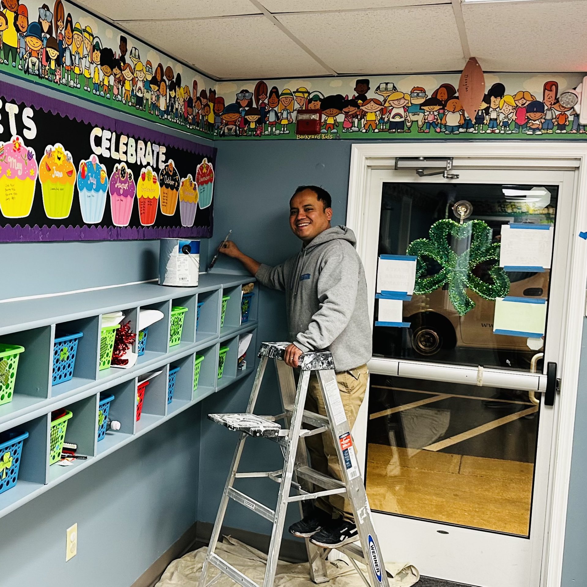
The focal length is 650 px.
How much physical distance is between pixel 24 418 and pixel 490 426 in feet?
7.07

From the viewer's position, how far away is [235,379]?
9.68 feet

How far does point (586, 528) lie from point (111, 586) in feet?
6.62

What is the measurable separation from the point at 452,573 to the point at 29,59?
2.77m

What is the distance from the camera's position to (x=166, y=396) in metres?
2.35

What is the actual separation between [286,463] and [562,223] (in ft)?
5.23

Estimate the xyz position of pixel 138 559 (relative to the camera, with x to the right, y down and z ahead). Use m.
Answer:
(-0.67, 1.16, 2.82)

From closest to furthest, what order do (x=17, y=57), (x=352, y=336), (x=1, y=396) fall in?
(x=1, y=396), (x=17, y=57), (x=352, y=336)

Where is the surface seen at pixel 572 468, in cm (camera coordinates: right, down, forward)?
(121, 76, 281)

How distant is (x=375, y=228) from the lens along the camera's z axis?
306cm

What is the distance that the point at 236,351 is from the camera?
298 centimetres

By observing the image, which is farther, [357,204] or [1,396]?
[357,204]

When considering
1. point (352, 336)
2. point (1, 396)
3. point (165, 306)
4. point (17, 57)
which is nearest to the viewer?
point (1, 396)

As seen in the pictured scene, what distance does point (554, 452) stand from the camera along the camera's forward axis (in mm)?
2850

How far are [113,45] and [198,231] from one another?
0.98 m

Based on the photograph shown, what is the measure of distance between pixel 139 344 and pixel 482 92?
1692 mm

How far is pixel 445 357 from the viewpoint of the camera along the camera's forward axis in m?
3.01

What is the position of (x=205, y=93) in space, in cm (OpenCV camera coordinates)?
(-42, -94, 306)

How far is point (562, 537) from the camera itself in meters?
2.83

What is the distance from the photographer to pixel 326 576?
9.75ft

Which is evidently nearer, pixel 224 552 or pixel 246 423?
pixel 246 423

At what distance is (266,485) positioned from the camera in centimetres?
325

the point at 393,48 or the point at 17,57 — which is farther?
the point at 393,48
